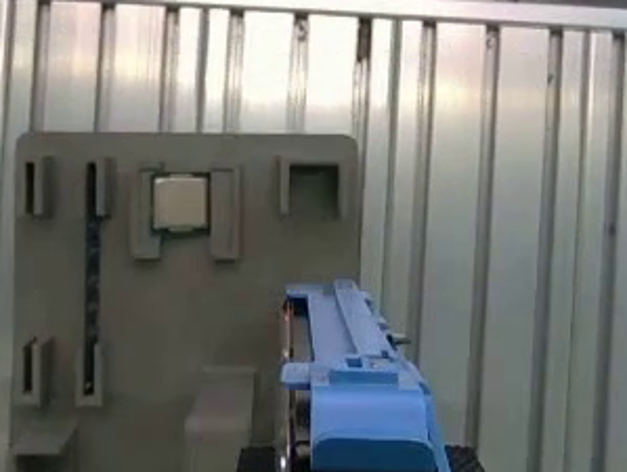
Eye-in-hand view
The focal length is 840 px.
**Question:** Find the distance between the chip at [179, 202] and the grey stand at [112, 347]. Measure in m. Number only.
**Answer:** 0.097

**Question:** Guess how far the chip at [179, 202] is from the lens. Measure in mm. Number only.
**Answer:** 495

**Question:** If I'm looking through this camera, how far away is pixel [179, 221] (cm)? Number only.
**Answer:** 49.6

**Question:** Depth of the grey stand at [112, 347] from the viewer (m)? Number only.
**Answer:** 0.508

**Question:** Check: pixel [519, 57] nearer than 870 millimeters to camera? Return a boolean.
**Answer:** True

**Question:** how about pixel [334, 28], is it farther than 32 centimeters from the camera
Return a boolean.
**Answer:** True

